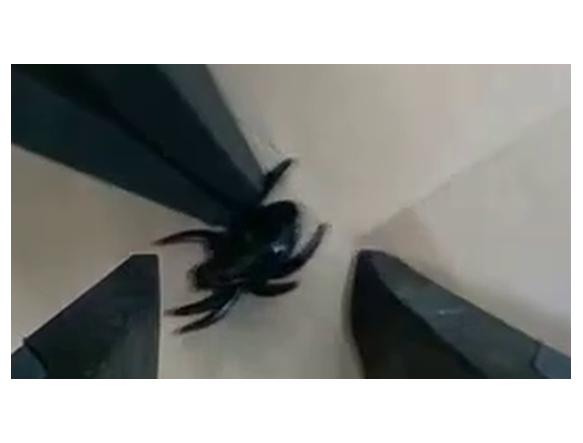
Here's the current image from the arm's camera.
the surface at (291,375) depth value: 116 millimeters
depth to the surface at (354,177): 116 millimeters
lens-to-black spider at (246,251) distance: 118 millimeters
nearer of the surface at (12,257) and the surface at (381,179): The surface at (381,179)
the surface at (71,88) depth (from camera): 108 millimeters
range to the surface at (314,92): 121 millimeters
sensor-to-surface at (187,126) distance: 108 millimeters
